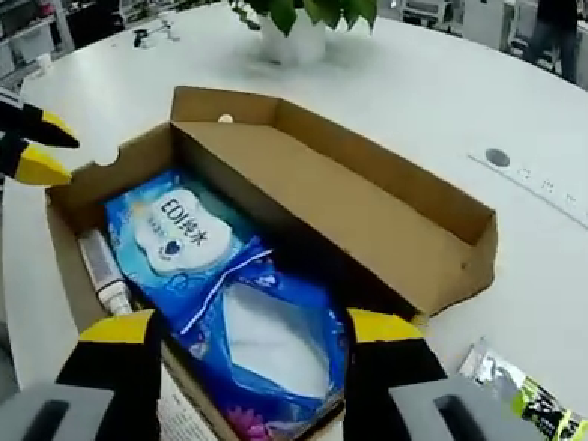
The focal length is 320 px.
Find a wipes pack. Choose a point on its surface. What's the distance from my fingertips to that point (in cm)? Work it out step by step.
Where the fingertips would meet: at (275, 304), depth ≈ 12.8 cm
Wipes pack: at (173, 240), depth ≈ 26.7 cm
Forward = object depth − fingertip depth = 26.7 − 12.8 = 13.9 cm
Right of the fingertips ≈ -7.7 cm
Down from the fingertips ≈ 0.1 cm
Distance = √(forward² + right² + down²) = √(13.9² + (-7.7)² + 0.1²) = 15.9 cm
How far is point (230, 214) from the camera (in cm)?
27.3
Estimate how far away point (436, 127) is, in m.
0.404
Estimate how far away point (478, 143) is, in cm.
35.9
